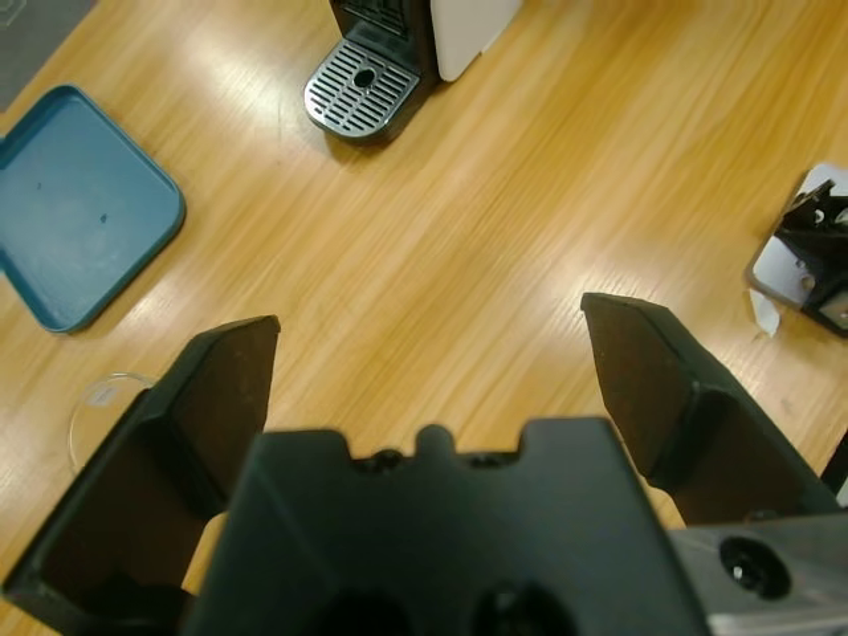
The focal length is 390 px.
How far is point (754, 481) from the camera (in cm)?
6.5
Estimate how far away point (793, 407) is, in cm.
26.4
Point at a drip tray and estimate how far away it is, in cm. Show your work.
Location: (358, 89)
Opposite edges: (333, 132), (378, 56)
Size in pixels = √((378 - 333)² + (132 - 56)²) = 88 px
Real size ≈ 7.5 cm
Distance = focal length · real size / size in pixels = 390 · 7.5 / 88 = 33.2 cm
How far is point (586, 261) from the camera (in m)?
0.30
